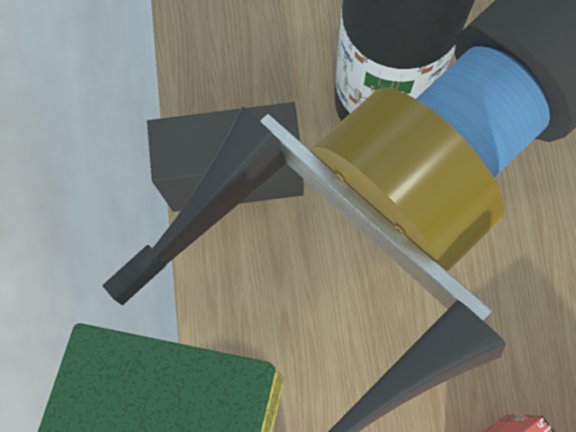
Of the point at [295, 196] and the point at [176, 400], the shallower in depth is the point at [176, 400].
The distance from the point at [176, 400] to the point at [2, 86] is 34 cm.
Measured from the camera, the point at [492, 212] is 29 cm away.
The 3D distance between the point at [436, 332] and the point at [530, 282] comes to 40 cm.
